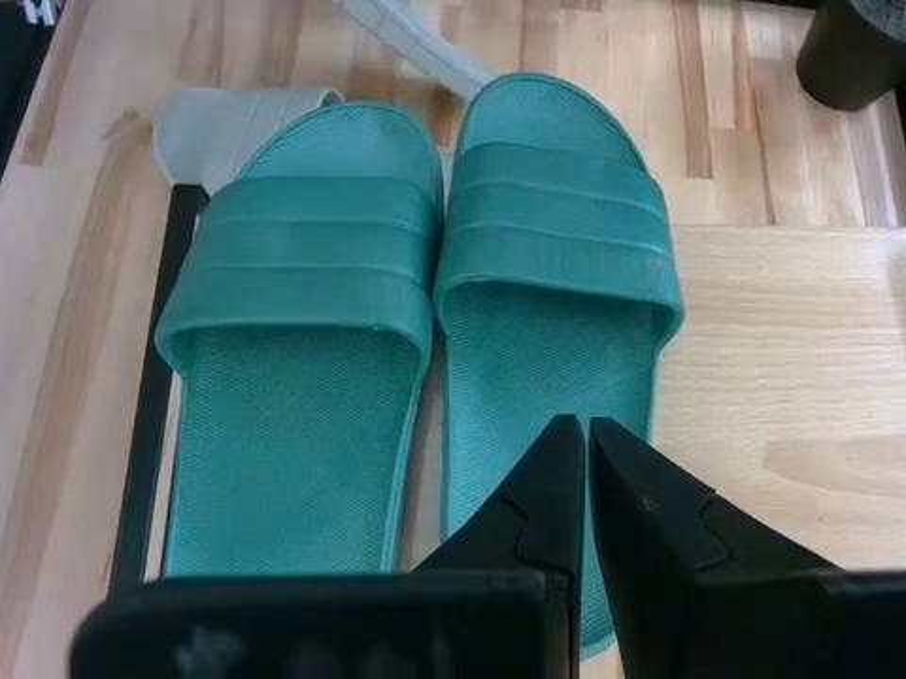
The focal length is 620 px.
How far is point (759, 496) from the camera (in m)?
0.281
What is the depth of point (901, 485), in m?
0.290
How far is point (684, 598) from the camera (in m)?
0.063
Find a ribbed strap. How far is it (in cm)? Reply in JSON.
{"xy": [310, 253], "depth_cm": 23.7}
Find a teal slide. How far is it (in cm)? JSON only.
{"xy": [516, 263], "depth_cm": 23.9}
